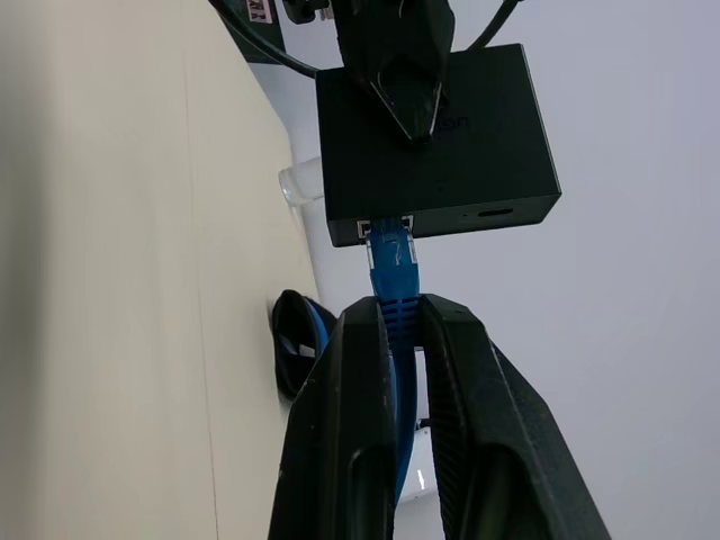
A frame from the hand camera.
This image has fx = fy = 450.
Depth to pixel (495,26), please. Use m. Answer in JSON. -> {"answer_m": 0.190}
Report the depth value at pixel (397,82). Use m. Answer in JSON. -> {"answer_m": 0.116}
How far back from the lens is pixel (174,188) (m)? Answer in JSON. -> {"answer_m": 0.359}
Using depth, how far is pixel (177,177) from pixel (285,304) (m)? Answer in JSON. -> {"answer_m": 0.177}
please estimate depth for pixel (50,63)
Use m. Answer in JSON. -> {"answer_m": 0.260}
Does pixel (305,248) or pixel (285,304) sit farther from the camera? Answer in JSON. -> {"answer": "pixel (305,248)"}
